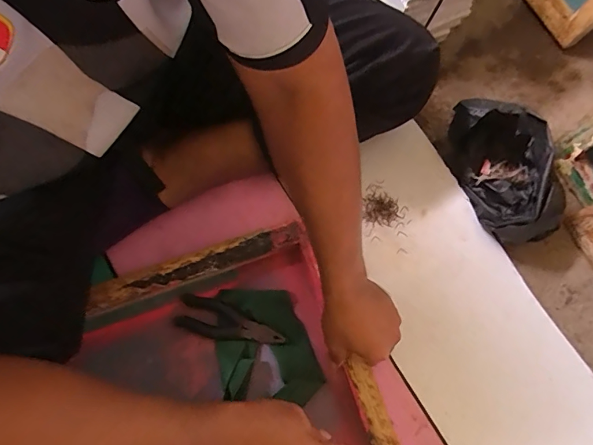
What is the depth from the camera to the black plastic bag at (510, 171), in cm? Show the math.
Edges: (502, 101), (503, 244)
Real size across the view ≈ 21.4 cm
Apparent size = √((503 − 502)² + (244 − 101)²) = 143 px
Focal length ≈ 430 px
Depth = focal length × real size ÷ apparent size = 430 × 21.4 ÷ 143 = 64.3 cm
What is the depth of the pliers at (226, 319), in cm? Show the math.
Edges: (184, 304), (284, 337)
Real size across the view ≈ 14.4 cm
Apparent size = √((284 − 184)² + (337 − 304)²) = 105 px
Depth = focal length × real size ÷ apparent size = 430 × 14.4 ÷ 105 = 59.0 cm
